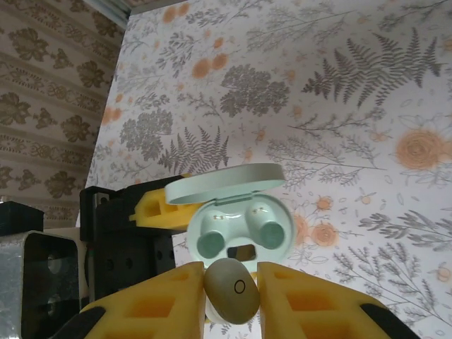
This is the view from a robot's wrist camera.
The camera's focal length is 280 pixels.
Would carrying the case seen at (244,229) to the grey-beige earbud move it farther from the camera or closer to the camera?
closer

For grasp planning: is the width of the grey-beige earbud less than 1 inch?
Yes.

